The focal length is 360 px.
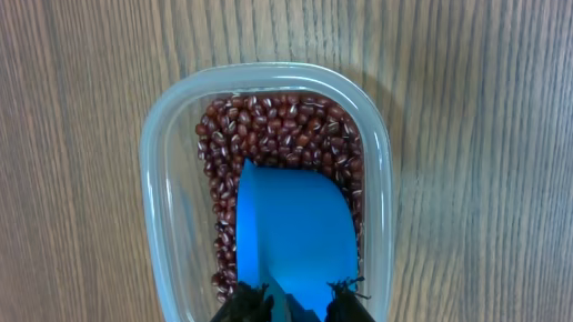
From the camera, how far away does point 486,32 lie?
19.5cm

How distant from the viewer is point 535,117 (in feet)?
0.65

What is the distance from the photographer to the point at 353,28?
21.0cm

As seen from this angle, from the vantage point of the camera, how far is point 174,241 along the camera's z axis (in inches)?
7.36

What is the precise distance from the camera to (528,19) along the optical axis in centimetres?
18.9

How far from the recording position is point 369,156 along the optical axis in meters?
0.15

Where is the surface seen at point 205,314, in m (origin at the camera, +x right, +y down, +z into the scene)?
(-0.047, 0.090, 0.208)

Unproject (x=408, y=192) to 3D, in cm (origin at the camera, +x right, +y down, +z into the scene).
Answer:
(7.6, 2.0, 22.1)

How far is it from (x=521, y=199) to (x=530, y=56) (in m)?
0.08

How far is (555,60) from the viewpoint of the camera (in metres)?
0.19

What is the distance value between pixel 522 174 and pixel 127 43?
0.26 meters

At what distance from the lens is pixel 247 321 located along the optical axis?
0.231 feet

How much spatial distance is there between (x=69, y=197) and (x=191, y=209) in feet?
0.44

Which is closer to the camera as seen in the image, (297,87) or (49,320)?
(297,87)

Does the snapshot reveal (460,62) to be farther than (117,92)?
No

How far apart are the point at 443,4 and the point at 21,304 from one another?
1.301 ft

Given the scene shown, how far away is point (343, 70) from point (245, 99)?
0.07m

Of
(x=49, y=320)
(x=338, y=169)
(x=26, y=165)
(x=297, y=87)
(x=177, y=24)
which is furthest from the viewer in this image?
(x=49, y=320)

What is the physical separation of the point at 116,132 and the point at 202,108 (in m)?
0.11

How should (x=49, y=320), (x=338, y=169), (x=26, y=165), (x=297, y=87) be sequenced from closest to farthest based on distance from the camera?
(x=297, y=87) < (x=338, y=169) < (x=26, y=165) < (x=49, y=320)

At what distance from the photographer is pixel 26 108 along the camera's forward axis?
0.27 meters

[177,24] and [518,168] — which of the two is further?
[177,24]

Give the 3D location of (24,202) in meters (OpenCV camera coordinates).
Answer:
(-0.206, 0.033, 0.289)
